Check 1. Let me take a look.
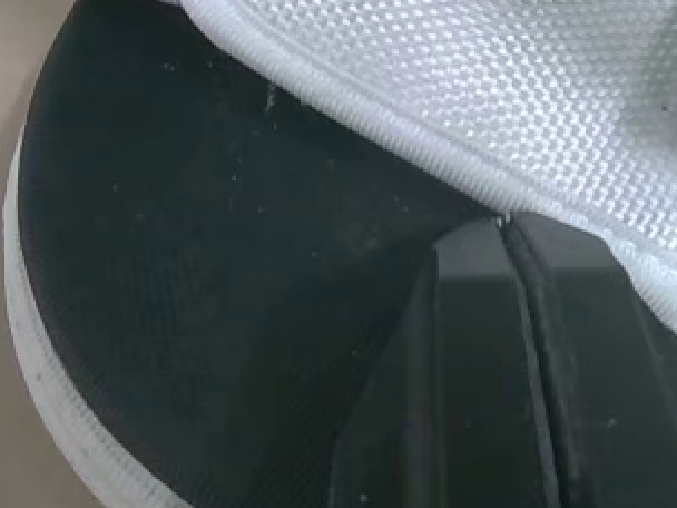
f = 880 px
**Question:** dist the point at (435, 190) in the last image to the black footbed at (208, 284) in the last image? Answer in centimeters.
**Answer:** 2.9

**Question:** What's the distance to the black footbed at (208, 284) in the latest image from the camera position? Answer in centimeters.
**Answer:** 10.3

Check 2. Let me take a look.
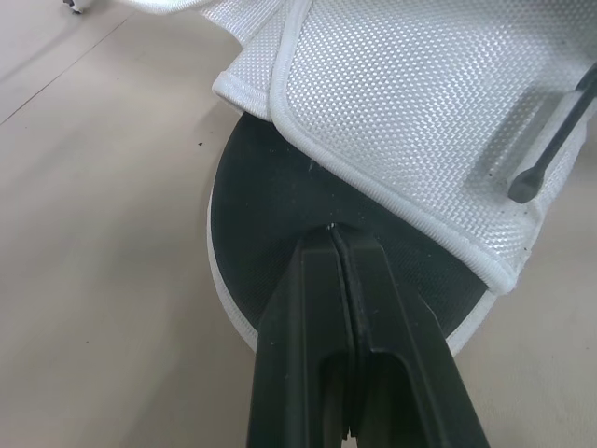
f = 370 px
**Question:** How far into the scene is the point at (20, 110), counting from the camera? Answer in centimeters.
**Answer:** 17.6

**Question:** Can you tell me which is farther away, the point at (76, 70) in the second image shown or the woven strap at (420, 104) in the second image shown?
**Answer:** point at (76, 70) in the second image shown

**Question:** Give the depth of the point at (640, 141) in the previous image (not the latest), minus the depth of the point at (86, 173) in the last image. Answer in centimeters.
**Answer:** -4.8

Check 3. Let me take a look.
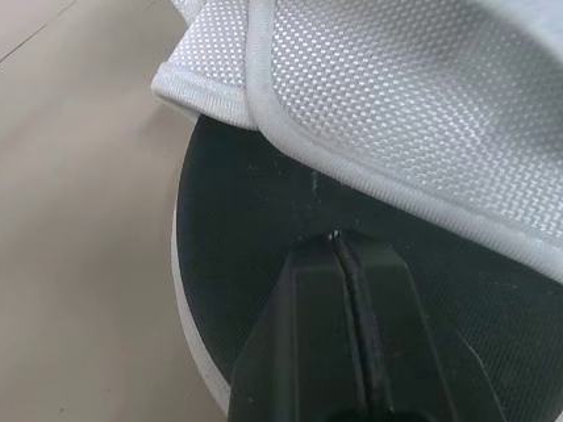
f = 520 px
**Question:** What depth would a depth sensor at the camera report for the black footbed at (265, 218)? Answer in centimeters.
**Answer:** 10.2

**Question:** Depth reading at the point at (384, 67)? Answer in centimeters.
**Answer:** 9.6

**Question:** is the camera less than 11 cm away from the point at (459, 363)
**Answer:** yes

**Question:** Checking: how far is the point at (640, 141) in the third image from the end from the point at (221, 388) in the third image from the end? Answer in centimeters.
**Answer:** 5.6

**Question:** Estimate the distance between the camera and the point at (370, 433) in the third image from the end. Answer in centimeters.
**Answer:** 6.5

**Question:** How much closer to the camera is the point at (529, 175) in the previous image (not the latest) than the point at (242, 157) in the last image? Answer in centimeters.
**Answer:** 2.4

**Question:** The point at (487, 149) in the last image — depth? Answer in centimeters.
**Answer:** 9.3

